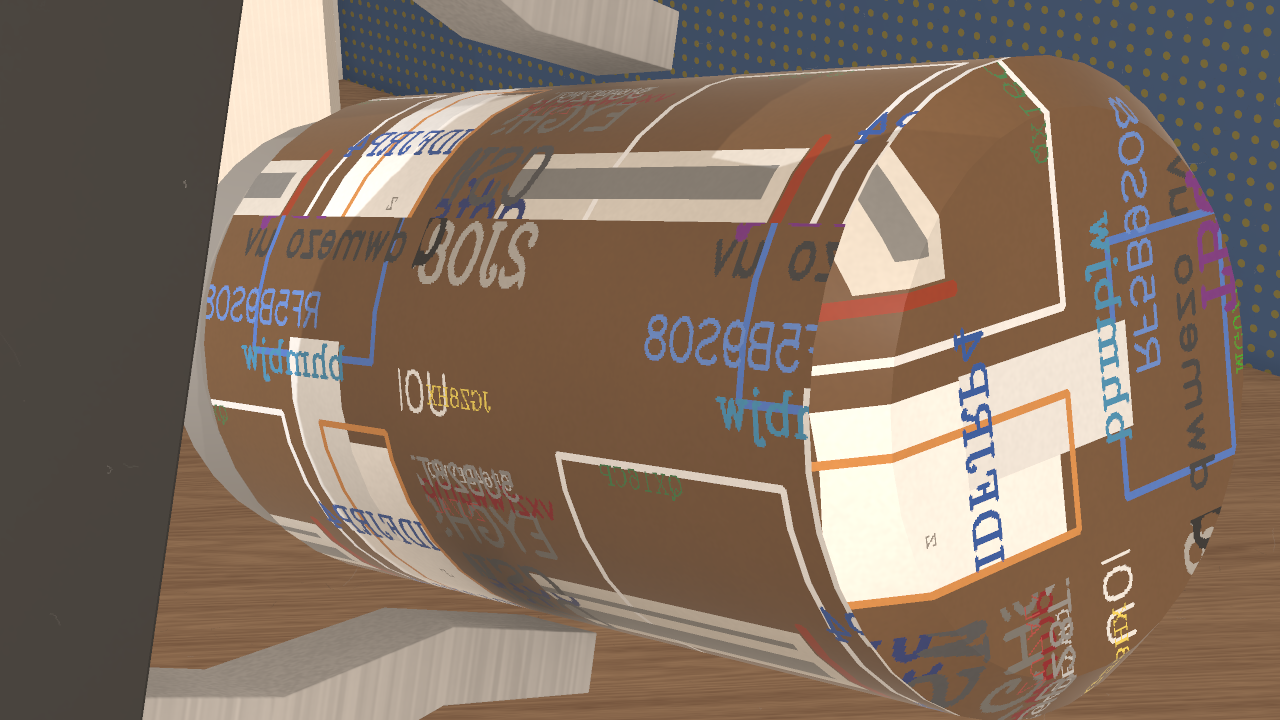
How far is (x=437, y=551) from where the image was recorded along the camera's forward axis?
0.931 feet

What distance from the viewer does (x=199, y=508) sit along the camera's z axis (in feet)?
7.539

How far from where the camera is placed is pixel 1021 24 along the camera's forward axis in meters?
2.737

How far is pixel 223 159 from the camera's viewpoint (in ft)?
9.793

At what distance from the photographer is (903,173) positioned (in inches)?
8.55

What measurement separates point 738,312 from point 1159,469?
0.195 feet

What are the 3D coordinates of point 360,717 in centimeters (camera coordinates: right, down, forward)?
(-3.5, 4.4, 25.2)

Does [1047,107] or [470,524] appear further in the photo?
[470,524]

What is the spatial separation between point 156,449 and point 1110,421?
0.109 meters

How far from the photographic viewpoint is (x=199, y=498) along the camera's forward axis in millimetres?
2320

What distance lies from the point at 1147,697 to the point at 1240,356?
174.2 centimetres

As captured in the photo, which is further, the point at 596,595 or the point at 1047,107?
the point at 596,595

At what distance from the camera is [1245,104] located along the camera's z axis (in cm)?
252.2

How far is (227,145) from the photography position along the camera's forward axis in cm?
297.7

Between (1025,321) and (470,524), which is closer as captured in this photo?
(1025,321)

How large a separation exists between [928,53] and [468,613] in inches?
104.89

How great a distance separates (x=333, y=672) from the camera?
25.0 centimetres

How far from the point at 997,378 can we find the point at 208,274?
142 millimetres

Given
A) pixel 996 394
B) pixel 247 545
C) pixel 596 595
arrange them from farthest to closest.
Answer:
pixel 247 545
pixel 596 595
pixel 996 394

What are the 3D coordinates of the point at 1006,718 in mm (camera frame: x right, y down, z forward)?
(43, 42, 237)

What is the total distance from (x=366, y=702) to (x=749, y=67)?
9.617ft

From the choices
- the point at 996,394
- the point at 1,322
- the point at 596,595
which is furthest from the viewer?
the point at 596,595

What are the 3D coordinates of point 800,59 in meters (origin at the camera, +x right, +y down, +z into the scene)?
(0.241, -0.452, 3.052)
